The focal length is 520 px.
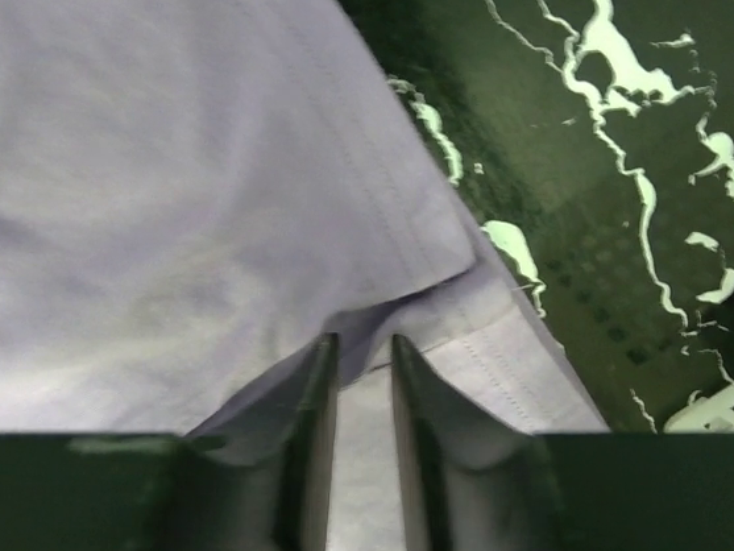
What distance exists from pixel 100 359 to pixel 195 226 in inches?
2.08

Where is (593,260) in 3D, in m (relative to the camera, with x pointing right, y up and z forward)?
(0.074, 0.005, 0.167)

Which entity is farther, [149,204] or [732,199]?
[732,199]

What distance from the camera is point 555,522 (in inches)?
1.59

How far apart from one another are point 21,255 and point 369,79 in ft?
0.35

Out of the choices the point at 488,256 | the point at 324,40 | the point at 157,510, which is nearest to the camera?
the point at 157,510

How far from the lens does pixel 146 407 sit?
0.17m

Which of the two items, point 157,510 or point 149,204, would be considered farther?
point 149,204

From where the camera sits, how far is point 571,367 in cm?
18.0

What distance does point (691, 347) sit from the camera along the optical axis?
0.18 m

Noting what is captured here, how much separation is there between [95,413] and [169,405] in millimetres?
24

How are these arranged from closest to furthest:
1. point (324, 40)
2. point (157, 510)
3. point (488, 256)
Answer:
point (157, 510) < point (324, 40) < point (488, 256)

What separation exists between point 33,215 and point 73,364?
0.151ft

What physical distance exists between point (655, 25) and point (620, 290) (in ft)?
0.26

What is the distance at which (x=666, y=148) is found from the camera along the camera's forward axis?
0.510ft

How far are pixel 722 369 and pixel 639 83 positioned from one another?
4.37 inches

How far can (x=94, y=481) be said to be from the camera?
0.03 m

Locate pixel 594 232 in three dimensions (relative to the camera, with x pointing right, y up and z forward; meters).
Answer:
(0.072, 0.014, 0.163)

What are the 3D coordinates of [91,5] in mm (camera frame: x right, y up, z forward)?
(-69, 67, 129)

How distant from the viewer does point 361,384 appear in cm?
16.5

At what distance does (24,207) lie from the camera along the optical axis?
13.9cm

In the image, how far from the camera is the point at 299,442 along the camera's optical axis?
9.3 cm

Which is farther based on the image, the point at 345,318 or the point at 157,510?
the point at 345,318
